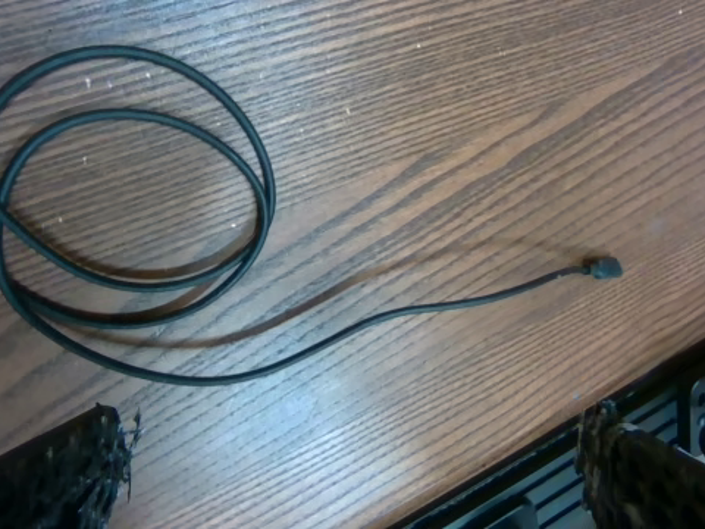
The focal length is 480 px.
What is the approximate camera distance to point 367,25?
0.645ft

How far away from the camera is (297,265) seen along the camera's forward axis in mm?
217

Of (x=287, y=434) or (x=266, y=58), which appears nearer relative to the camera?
(x=266, y=58)

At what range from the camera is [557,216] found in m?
0.26

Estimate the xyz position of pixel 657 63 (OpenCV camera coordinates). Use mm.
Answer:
(166, -109, 255)

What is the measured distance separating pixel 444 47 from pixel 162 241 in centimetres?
14.7

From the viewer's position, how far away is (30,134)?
168mm

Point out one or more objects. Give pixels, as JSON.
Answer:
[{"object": "lone cable", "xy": [388, 310]}]

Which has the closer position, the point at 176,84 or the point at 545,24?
the point at 176,84

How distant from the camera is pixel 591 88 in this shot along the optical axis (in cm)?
24.5

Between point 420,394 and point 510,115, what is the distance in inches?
6.09

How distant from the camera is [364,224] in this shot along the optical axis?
223 millimetres

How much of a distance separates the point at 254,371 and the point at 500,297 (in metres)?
0.14

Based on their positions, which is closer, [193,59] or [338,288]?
[193,59]

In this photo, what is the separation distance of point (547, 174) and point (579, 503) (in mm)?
225

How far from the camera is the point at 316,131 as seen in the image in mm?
202

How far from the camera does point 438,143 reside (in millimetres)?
224

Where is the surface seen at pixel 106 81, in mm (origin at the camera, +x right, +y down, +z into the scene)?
(-88, -65, 171)
